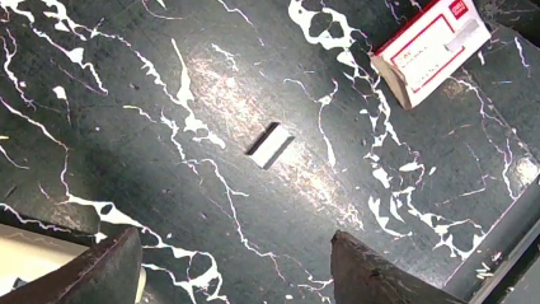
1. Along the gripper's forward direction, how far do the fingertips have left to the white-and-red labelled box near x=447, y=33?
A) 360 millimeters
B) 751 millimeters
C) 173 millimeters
C
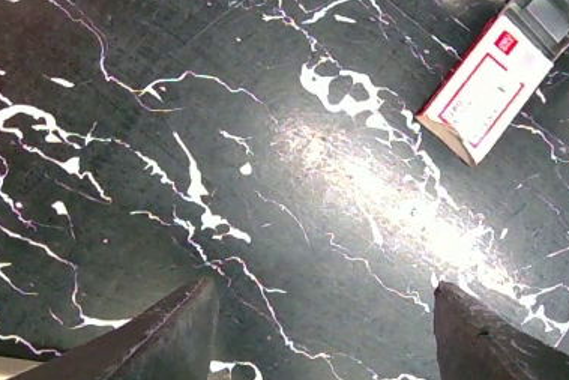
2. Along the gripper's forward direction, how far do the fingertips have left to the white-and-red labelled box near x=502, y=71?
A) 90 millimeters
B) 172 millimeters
B
